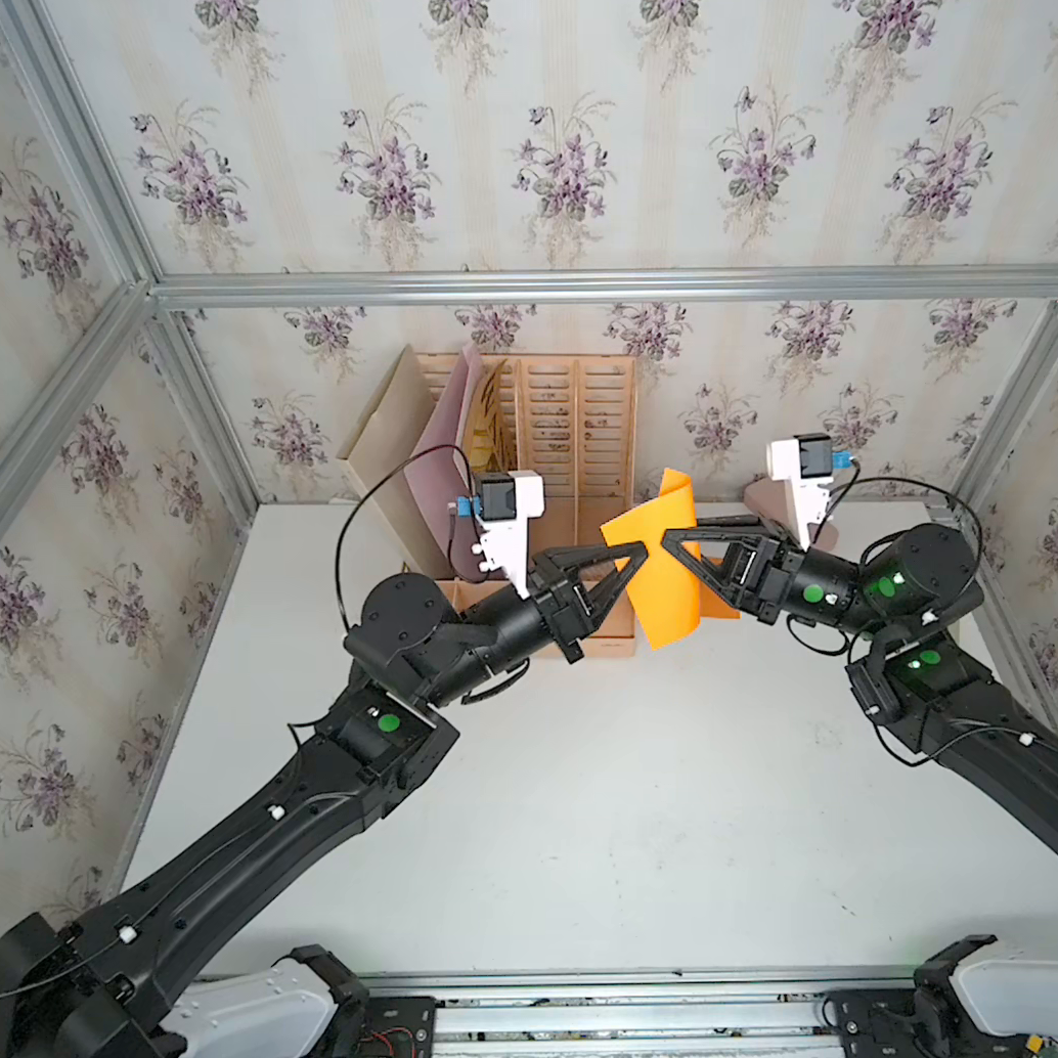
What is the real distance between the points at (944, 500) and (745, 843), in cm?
73.4
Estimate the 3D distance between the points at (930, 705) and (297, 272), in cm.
90.6
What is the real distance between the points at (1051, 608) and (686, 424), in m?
0.591
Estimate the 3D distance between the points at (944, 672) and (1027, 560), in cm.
68.3
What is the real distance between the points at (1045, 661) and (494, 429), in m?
0.862
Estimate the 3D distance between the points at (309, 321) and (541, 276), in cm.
33.2
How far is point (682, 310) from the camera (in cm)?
103.8
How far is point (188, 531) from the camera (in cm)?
109.8
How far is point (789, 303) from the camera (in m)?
1.029
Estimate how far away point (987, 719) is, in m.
0.527
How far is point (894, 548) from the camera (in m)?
0.538
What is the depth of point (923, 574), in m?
0.523
